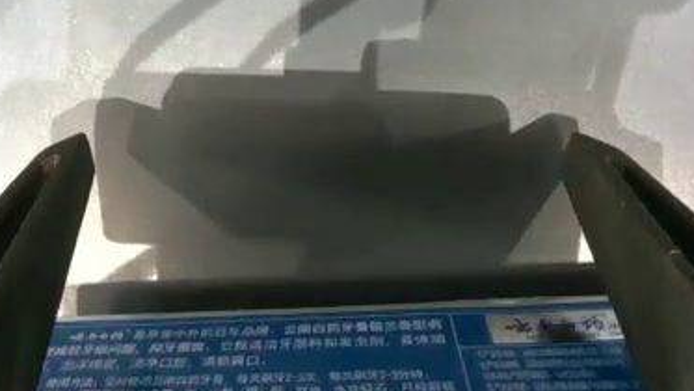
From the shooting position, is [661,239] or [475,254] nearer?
[661,239]

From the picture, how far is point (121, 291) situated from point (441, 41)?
3.91 inches

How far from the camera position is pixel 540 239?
15.0 centimetres

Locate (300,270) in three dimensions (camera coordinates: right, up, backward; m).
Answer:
(-0.012, -0.019, -0.153)

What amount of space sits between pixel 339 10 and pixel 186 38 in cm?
3.5

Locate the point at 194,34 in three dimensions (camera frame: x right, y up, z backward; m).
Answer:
(-0.035, 0.037, -0.138)

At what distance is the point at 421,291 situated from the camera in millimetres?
154

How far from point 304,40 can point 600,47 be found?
6.4cm

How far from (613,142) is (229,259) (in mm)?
93

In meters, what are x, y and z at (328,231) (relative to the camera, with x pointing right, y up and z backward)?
(-0.005, -0.009, -0.151)

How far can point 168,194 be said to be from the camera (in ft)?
0.48

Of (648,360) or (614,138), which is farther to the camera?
(614,138)

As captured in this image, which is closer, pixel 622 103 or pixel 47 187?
pixel 47 187

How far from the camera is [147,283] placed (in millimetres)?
154

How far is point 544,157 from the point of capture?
0.14 meters

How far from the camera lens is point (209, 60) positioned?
0.14 metres

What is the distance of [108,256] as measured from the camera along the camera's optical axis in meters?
0.15

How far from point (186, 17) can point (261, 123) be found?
30mm

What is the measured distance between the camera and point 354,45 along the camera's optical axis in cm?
13.9

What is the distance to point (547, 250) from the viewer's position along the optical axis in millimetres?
151

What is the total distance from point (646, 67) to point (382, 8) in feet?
0.19
